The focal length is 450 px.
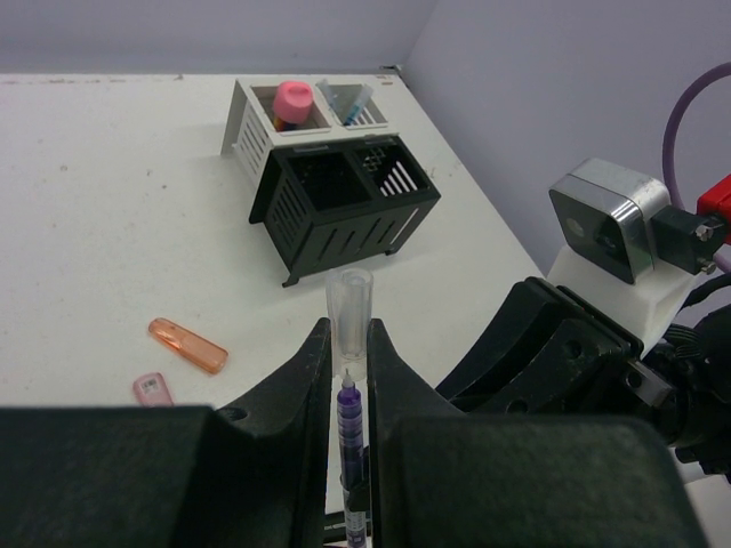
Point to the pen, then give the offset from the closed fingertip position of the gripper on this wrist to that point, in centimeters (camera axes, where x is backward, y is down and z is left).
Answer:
(348, 440), offset (-2.5, 3.9, 0.1)

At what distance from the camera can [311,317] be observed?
0.545 metres

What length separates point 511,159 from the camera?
82.5cm

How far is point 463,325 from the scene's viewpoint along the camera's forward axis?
0.640 m

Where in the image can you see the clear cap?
(350,303)

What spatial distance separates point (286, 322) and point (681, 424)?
0.403 meters

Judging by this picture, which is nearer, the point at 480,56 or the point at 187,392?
the point at 187,392

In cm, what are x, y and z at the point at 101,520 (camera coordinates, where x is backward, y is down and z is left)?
(-3.0, 1.6, 1.8)

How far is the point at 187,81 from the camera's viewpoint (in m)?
0.670

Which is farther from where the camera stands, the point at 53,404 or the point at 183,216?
the point at 183,216

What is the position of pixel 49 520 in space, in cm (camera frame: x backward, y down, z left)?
(-3.0, 1.6, 2.2)

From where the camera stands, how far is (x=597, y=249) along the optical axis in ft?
0.611

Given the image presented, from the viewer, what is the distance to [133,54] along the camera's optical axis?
65.2cm

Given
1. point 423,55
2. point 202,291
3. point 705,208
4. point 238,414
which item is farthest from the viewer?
point 423,55

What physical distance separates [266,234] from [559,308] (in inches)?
17.81

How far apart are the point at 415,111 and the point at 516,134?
205 mm

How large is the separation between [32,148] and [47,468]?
0.629 metres

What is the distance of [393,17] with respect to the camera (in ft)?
2.779

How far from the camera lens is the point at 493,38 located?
798 millimetres
